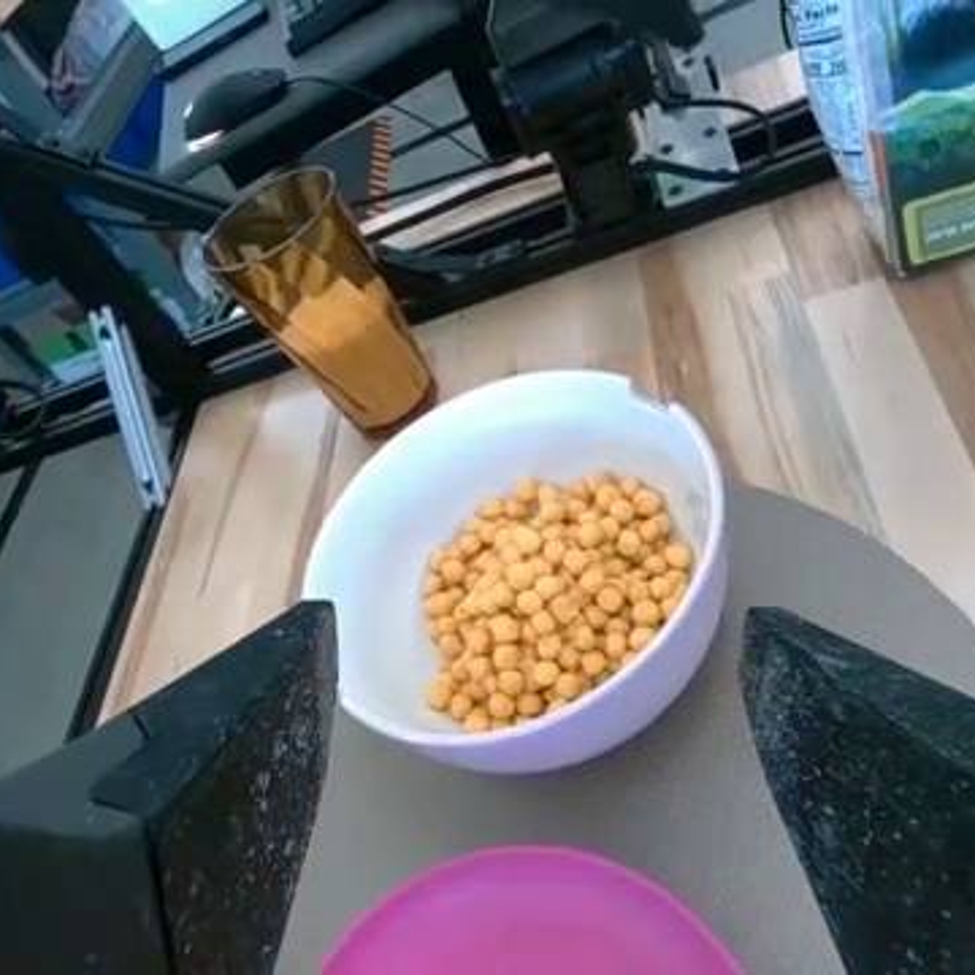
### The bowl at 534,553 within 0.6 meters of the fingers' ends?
Yes

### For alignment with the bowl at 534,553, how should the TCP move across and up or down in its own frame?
Right by 0.021 meters and down by 0.109 meters

